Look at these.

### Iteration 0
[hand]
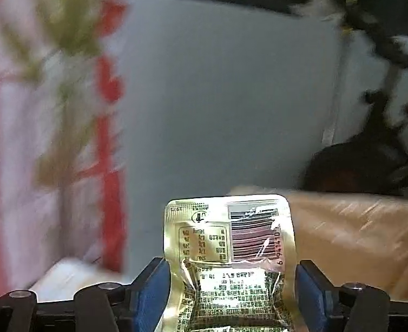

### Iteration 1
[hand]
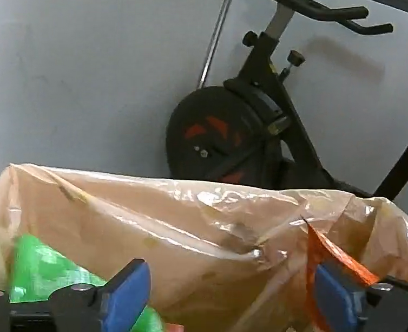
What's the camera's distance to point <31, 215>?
0.24 meters
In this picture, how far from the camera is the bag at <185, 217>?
0.28 meters
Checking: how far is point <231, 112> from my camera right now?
1.34 meters
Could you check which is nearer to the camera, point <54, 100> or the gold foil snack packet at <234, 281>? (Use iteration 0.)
The gold foil snack packet at <234, 281>
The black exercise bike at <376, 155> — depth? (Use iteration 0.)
1.32 meters
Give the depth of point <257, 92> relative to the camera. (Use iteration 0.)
1.47 meters
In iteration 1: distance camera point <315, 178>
1.14 meters
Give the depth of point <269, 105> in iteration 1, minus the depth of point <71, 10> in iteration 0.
0.67 meters
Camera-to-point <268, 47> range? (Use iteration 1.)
1.24 meters
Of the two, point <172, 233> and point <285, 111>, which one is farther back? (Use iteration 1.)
Point <285, 111>
